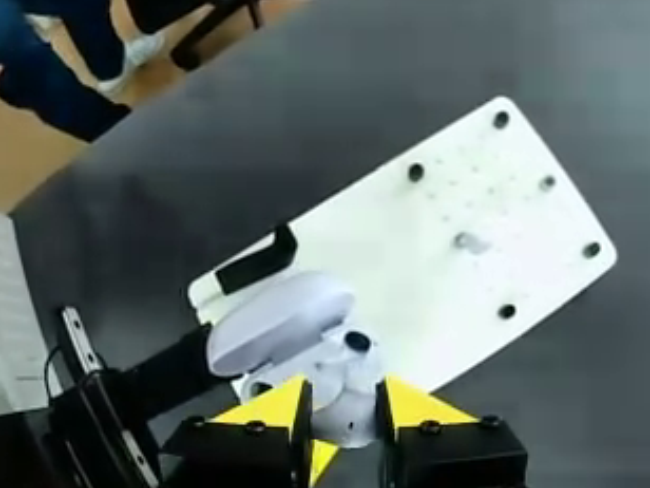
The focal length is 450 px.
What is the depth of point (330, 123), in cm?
35.8
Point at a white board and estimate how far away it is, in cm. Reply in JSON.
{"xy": [448, 298], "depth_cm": 30.9}
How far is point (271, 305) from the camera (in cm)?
12.2
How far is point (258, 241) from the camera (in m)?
0.341
